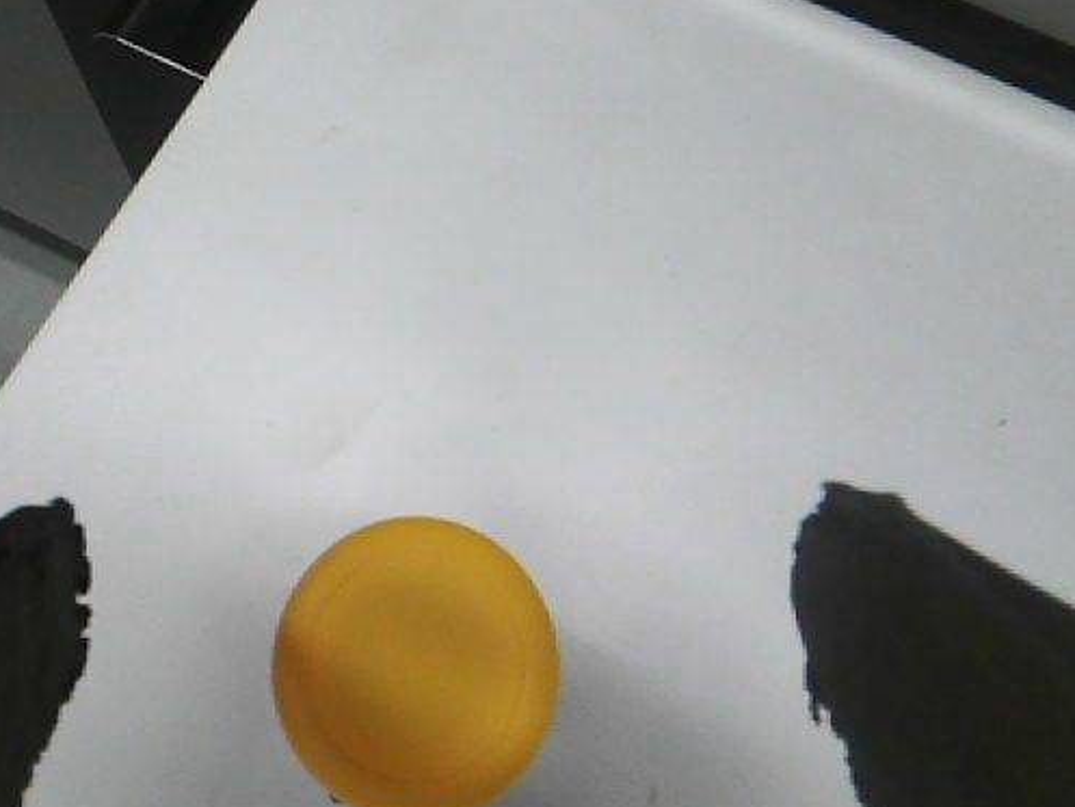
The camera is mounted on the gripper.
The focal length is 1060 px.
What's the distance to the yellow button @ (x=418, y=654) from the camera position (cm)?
14.3 cm
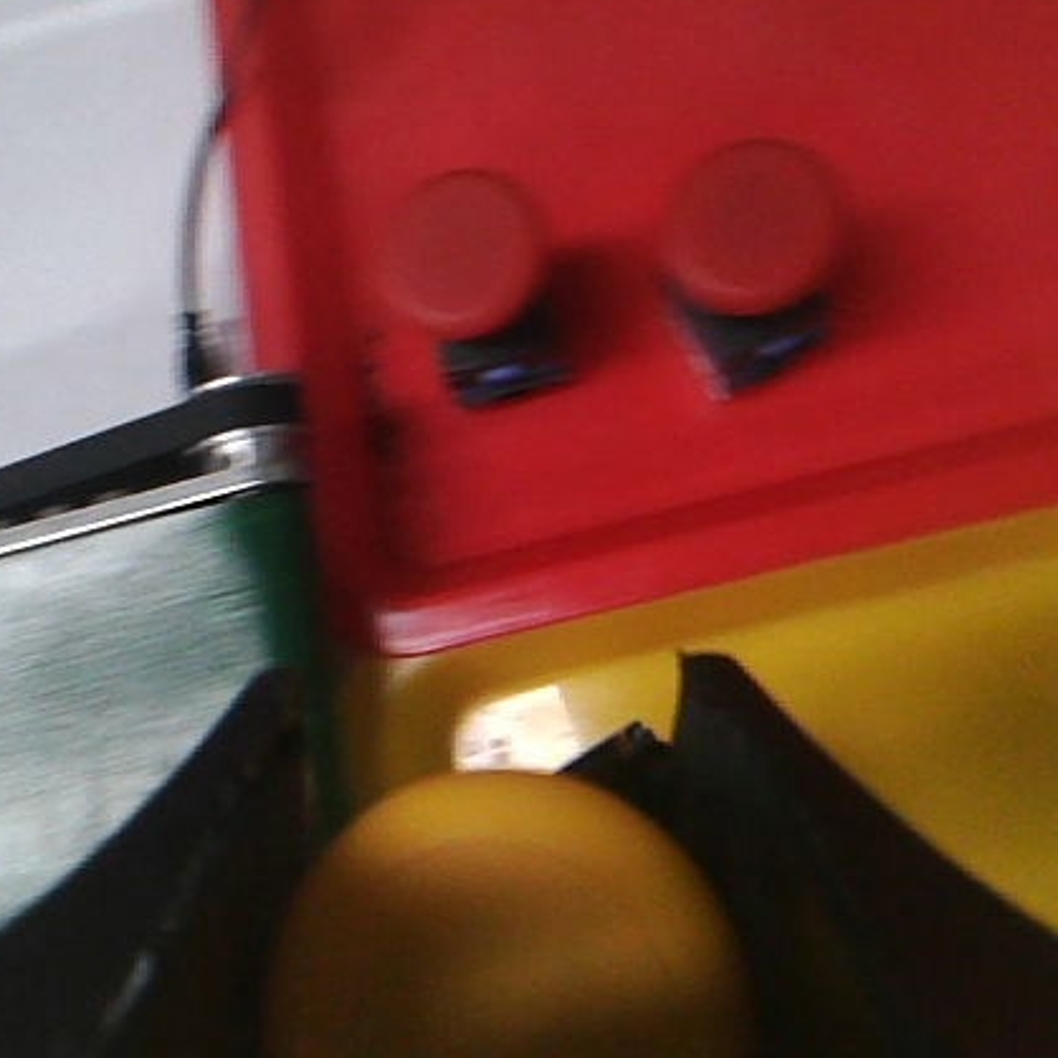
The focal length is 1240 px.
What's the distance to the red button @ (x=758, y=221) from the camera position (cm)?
26.0 cm
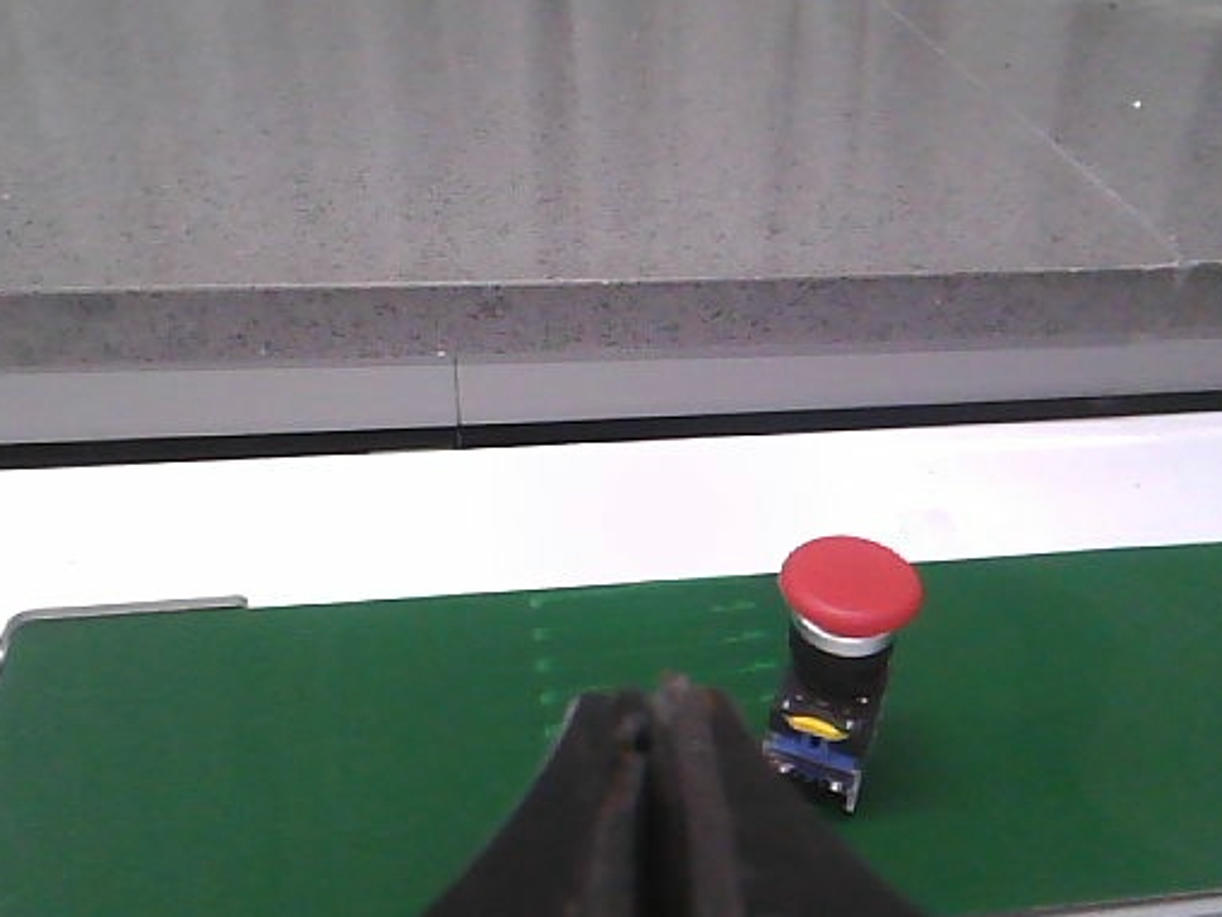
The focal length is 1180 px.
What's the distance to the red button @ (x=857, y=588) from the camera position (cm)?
31.2 cm
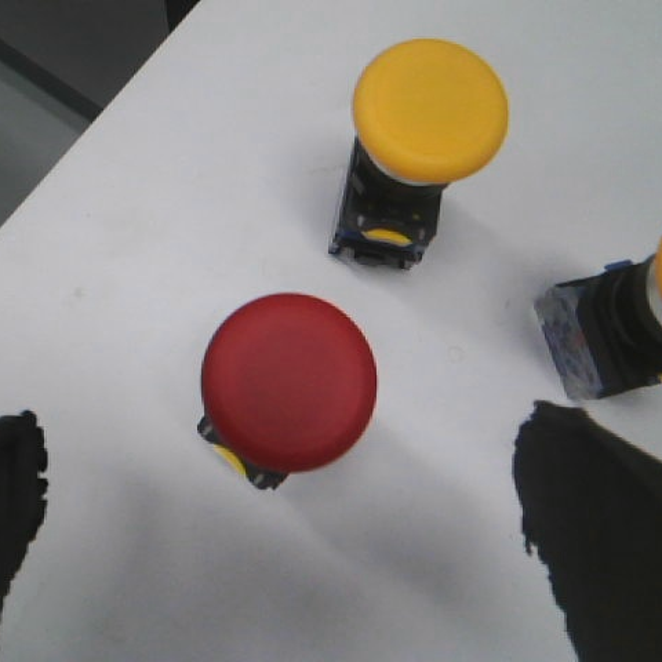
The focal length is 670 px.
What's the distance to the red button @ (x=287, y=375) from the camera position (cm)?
14.5 cm
